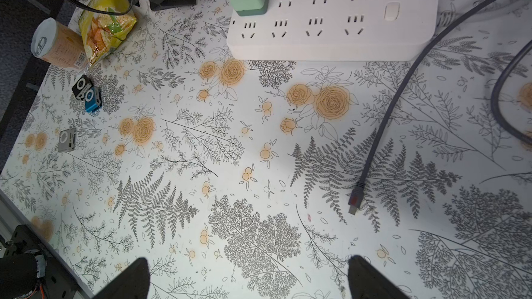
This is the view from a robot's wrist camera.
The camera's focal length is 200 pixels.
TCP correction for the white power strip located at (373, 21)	right 5 inches, up 4 inches
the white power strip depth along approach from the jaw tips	7 inches
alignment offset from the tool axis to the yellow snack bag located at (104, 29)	left 10 inches, up 4 inches
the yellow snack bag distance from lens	14 inches
